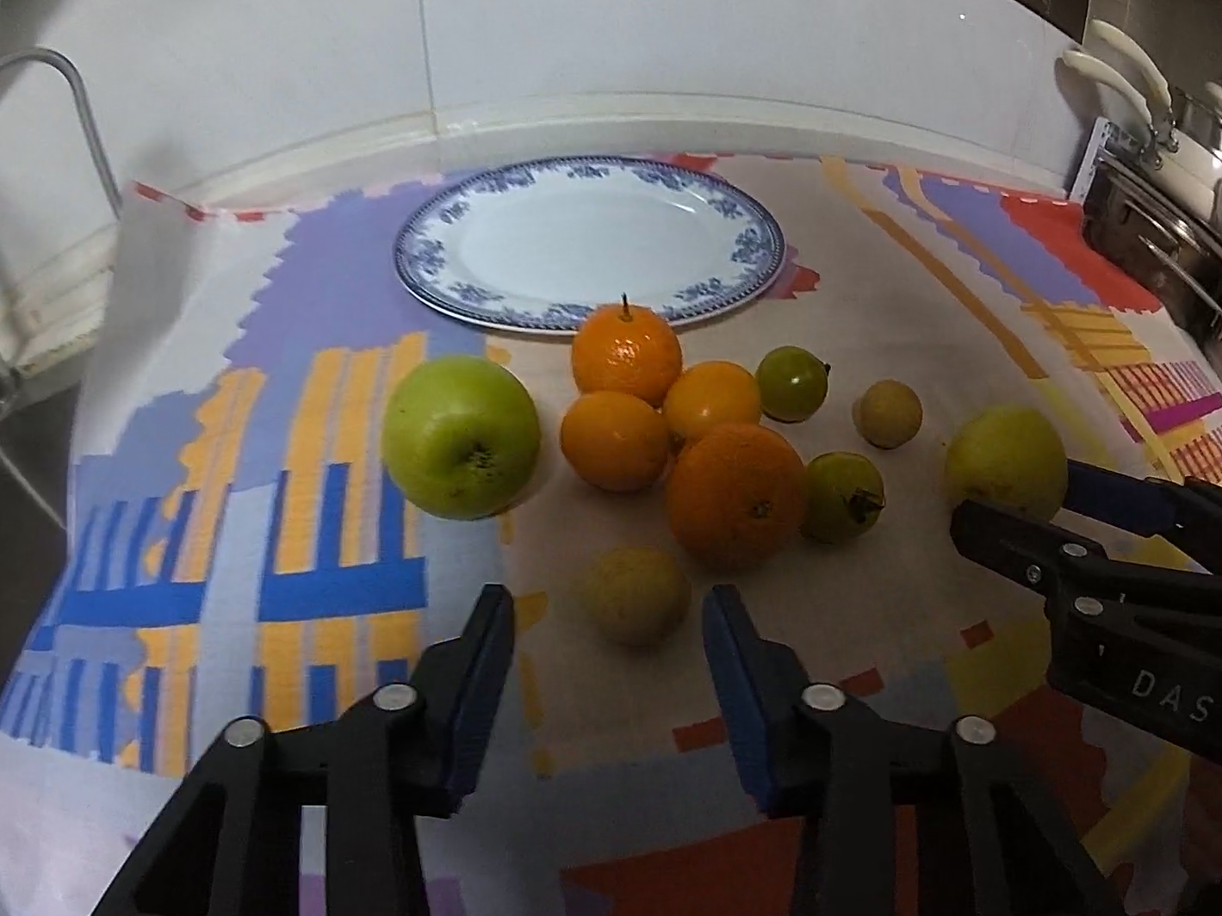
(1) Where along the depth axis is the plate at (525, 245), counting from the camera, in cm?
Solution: 27.7 centimetres
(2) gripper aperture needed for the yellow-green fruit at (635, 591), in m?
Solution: 0.027 metres
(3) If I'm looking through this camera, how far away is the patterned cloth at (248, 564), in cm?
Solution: 15.2 centimetres
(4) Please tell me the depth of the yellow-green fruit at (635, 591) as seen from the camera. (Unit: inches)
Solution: 5.1 inches
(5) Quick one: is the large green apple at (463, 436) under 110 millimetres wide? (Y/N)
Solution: Y
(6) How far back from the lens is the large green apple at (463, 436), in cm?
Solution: 14.0 centimetres
